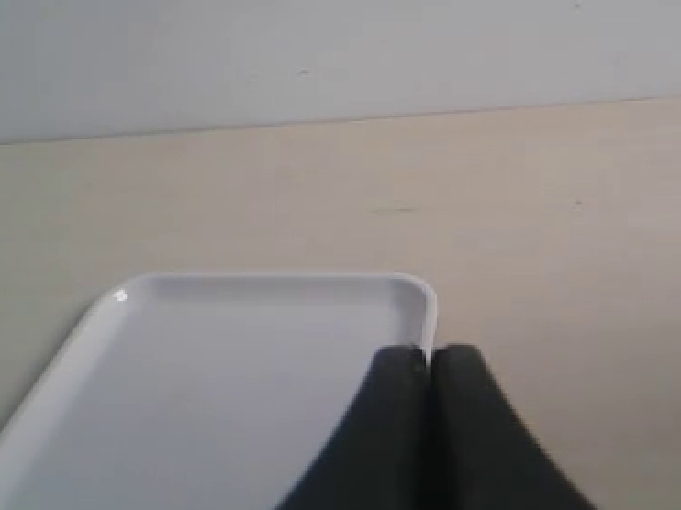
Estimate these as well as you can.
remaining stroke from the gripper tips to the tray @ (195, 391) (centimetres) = 28
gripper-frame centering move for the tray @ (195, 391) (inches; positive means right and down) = [-4, 8]
